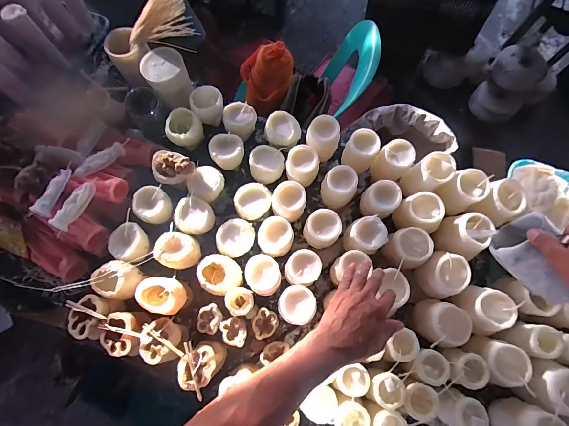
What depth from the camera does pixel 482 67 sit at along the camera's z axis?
1.413 m

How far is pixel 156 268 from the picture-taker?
60.2 centimetres

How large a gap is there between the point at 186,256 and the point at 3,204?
376 millimetres

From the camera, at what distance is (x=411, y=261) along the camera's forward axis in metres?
0.529

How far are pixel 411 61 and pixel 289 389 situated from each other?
1.641 m

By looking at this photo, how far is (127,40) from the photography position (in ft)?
2.212

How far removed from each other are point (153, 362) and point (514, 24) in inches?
84.99

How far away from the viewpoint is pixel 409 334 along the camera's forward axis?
19.93 inches

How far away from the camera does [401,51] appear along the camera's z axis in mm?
1536

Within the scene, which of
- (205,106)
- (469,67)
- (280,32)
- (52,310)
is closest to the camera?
(205,106)

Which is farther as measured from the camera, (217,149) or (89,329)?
(217,149)

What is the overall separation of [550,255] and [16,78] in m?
1.032

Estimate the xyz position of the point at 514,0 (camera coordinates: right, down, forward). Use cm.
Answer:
(123.0, -113.8, 166.2)

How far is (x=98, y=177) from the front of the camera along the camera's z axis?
599 millimetres

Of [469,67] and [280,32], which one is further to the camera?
[280,32]

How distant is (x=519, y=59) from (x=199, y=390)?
1730 millimetres

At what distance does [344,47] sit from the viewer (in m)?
0.912

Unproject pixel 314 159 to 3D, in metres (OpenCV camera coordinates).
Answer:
(0.057, -0.102, 0.587)

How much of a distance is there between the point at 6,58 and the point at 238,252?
0.647m

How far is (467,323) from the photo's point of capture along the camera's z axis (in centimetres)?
50.4

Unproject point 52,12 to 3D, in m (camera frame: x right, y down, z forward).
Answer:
(-0.543, -0.469, 0.726)

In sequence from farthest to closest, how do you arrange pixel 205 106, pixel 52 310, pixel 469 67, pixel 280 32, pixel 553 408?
pixel 280 32 → pixel 469 67 → pixel 52 310 → pixel 205 106 → pixel 553 408

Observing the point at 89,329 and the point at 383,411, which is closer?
the point at 383,411
